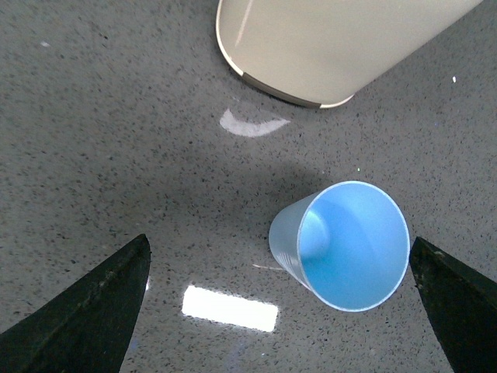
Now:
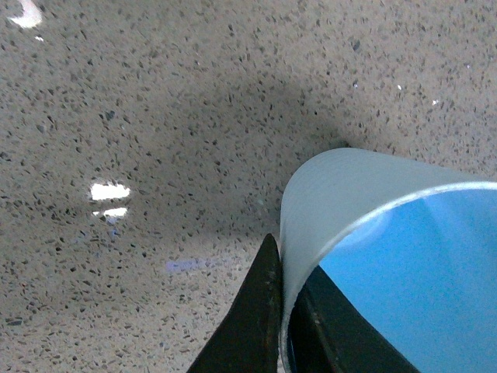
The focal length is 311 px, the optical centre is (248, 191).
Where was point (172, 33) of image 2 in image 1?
[402, 165]
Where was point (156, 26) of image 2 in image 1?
[397, 161]
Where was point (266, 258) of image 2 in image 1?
on the gripper
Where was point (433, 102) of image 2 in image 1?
out of view
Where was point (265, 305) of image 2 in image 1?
on the gripper
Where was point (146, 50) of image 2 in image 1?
[392, 170]
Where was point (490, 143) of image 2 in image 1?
out of view
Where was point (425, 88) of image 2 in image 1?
out of view
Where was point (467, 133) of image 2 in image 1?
out of view
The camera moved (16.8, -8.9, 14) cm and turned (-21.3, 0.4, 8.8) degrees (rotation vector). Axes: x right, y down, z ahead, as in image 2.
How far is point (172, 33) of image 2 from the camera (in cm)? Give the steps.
Same point in image 1: (402, 165)
Lens distortion: small
Without the rotation = (402, 165) rotated by (21.3, -0.4, -8.8) degrees = (402, 12)
Parallax in x = 402 - 172 = 230 px
Pixels from centre = 402 - 248 = 154 px
Depth = (focal length * move right - pixels from centre * move ahead) / parallax = (311 * 16.8 - 154 * 14) / 230 = (5224.8 - 2156) / 230 = 3068.8 / 230 = 13.3 cm
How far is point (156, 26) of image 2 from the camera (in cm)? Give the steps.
Same point in image 1: (397, 161)
Lens distortion: small
Without the rotation = (397, 161) rotated by (21.3, -0.4, -8.8) degrees = (397, 8)
Parallax in x = 397 - 156 = 241 px
Pixels from centre = 397 - 248 = 149 px
Depth = (focal length * move right - pixels from centre * move ahead) / parallax = (311 * 16.8 - 149 * 14) / 241 = (5224.8 - 2086) / 241 = 3138.8 / 241 = 13.0 cm
